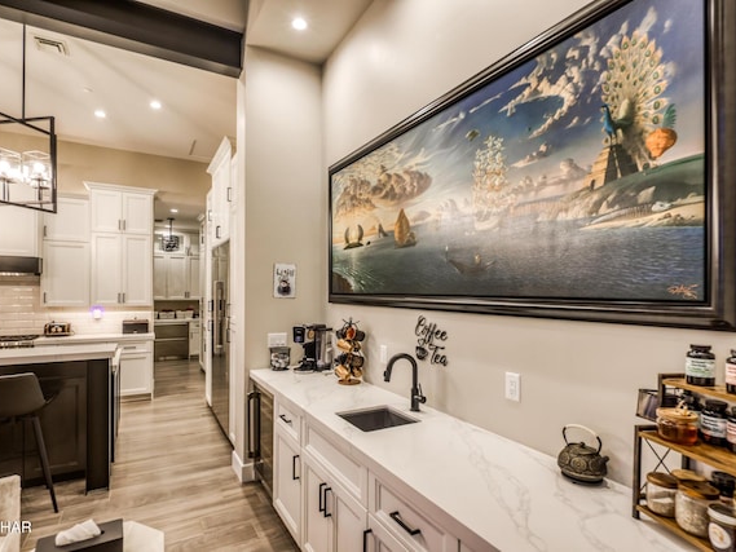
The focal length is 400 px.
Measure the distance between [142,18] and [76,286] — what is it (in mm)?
3699

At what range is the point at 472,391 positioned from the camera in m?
1.84

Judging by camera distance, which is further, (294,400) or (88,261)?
(88,261)

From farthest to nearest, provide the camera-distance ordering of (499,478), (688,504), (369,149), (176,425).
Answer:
(176,425) > (369,149) > (499,478) > (688,504)

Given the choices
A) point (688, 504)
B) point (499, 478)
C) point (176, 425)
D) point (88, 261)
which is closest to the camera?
point (688, 504)

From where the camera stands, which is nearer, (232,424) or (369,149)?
(369,149)

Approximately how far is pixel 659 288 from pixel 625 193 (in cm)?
31

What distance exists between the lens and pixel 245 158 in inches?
123

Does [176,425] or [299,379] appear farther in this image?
[176,425]

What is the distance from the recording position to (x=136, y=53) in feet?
10.9

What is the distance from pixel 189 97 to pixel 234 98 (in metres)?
0.48

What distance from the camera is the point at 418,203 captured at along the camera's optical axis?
2200 millimetres

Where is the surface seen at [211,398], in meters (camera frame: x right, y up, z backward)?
(-1.91, -1.50, -4.78)

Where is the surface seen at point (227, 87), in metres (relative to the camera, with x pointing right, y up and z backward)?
(-1.46, 1.95, -4.05)

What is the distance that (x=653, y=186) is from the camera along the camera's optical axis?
1211 mm

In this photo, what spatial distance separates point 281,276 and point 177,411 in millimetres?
2947

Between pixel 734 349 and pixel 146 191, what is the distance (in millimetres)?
6196

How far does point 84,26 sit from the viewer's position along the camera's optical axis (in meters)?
2.80

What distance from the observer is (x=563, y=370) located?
1.46 meters

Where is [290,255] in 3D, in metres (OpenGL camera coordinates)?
(-0.64, 0.17, -3.24)

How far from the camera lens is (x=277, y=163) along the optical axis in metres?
3.21

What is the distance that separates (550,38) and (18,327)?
640 cm

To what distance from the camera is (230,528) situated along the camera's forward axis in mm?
2528
